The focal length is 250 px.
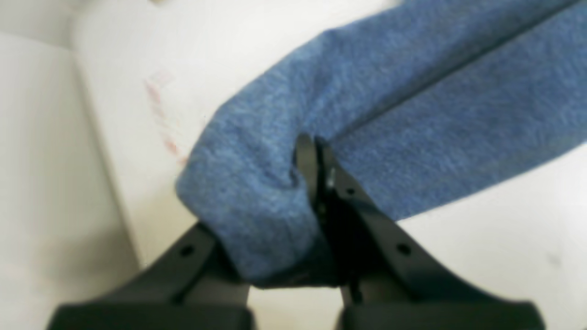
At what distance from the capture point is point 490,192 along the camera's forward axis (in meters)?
0.227

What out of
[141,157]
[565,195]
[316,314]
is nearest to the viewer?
[565,195]

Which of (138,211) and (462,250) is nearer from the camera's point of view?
(462,250)

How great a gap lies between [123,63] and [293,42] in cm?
37.0

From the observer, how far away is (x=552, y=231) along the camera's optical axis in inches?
8.26

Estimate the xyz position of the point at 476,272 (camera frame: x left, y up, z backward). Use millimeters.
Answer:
(-170, -100, -235)

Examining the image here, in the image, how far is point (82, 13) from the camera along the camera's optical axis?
1.767 ft

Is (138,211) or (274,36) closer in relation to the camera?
(274,36)

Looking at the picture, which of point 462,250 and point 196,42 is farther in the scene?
point 196,42

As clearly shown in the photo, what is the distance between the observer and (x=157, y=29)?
42.1 centimetres

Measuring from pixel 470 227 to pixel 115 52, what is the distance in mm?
643

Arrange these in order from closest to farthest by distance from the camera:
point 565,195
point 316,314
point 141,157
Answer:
point 565,195, point 316,314, point 141,157

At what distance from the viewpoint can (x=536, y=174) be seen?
0.696ft

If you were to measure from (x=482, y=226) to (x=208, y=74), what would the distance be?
390 millimetres

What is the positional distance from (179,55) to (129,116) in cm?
16.8

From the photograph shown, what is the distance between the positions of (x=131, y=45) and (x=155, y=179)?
0.255 meters

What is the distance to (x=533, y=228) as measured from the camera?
21.5 cm

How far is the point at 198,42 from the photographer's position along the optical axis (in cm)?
37.9

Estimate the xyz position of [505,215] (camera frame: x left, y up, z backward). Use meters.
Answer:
(-0.187, -0.044, -0.223)

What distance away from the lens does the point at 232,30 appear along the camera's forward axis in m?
0.348

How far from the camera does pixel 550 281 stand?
213 millimetres

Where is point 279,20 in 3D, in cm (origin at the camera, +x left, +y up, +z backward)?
(2.5, 18.6, -31.5)

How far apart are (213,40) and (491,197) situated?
15.59 inches
